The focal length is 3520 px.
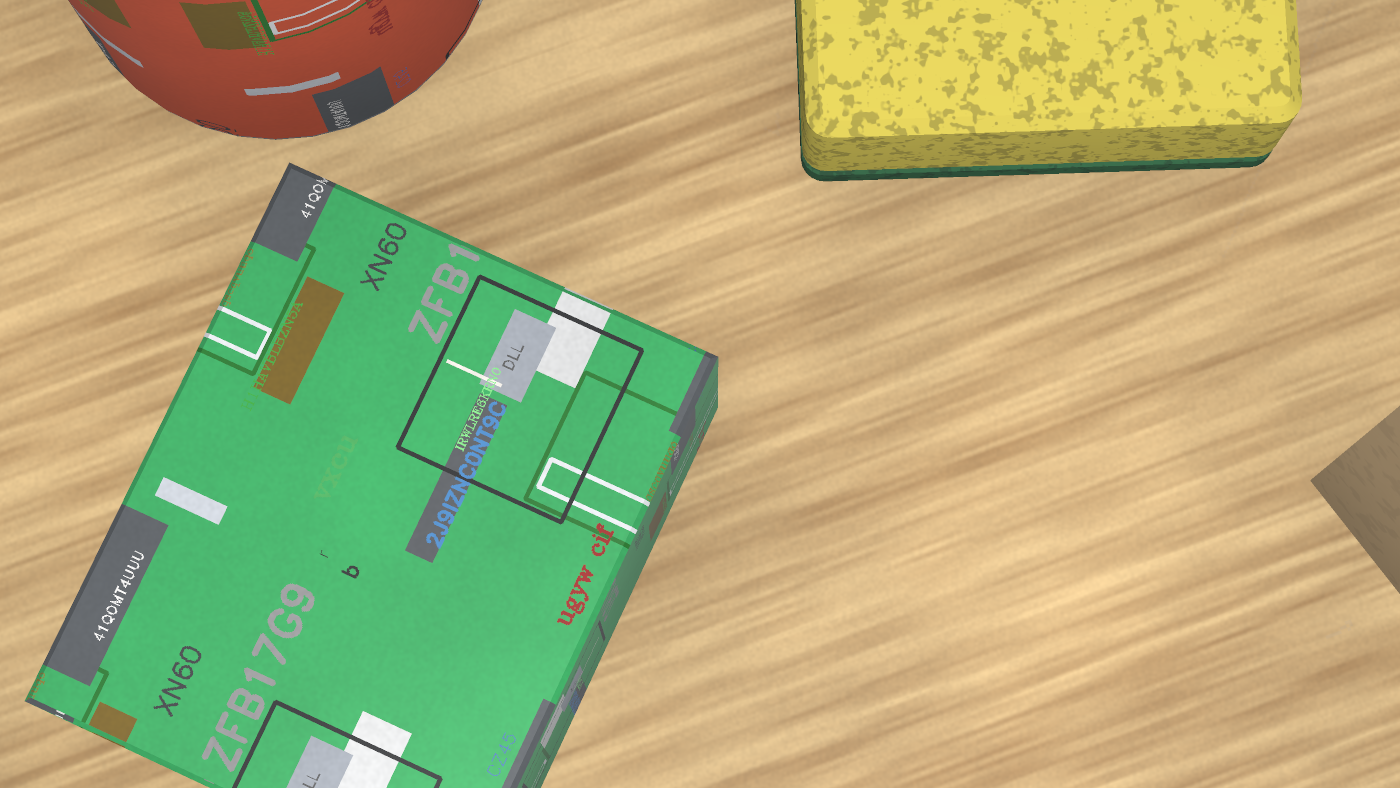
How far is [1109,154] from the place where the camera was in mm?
525

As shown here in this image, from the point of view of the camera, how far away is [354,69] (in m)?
0.507

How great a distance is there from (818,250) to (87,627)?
5.02 inches

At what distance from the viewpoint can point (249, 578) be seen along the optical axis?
48.1 cm

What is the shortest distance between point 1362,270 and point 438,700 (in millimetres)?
159

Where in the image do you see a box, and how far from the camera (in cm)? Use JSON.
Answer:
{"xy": [380, 515], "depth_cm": 48.3}

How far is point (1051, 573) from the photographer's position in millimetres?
527

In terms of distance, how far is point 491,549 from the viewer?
1.581 feet

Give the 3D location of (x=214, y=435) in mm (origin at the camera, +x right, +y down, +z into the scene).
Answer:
(-67, 6, 485)

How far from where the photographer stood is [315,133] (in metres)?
0.533

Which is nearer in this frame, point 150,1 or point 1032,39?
point 150,1

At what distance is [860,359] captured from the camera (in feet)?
1.748

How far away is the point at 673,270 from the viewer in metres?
0.535

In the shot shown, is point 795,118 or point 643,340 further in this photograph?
point 795,118

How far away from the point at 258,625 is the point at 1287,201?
0.171 meters

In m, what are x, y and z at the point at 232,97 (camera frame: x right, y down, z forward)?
(-0.068, -0.043, 0.510)

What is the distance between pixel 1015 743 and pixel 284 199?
0.444 feet
